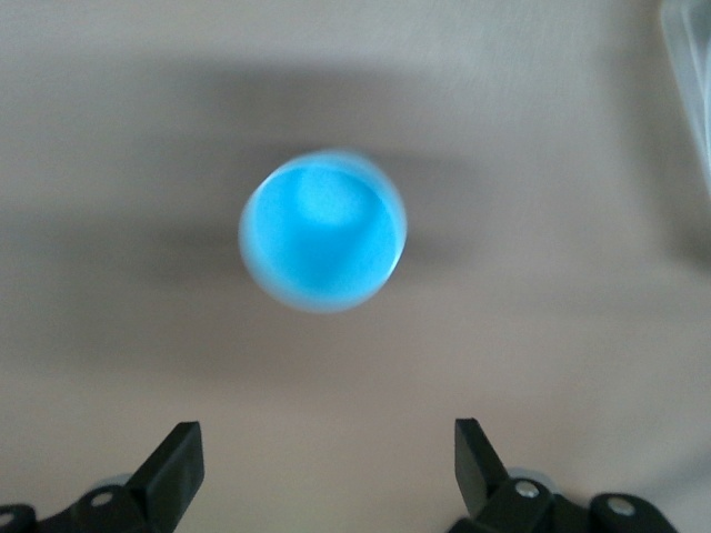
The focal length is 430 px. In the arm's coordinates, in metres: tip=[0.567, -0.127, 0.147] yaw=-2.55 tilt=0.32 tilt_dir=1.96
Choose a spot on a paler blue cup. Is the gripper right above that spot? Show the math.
Paler blue cup: pixel (324, 222)
Going straight down, the gripper lands at: (354, 261)
Error right in the image ~ -0.018 m
Error up in the image ~ 0.032 m
Image right, in the arm's axes = (cos(yaw), sin(yaw)) = (cos(-2.55), sin(-2.55)) = (-0.830, -0.558)
Image up, in the arm's axes = (-sin(yaw), cos(yaw)) = (0.558, -0.830)
Move = error right * image right + error up * image up = -0.018 * (-0.830, -0.558) + 0.032 * (0.558, -0.830) = (0.033, -0.017) m
Target = tip + move = (0.567, -0.127) + (0.033, -0.017) = (0.600, -0.144) m
Length of the move = sqrt(0.033**2 + (-0.017)**2) = 0.037 m
Lined up (within 0.02 m)? 0.037 >= 0.02, so no
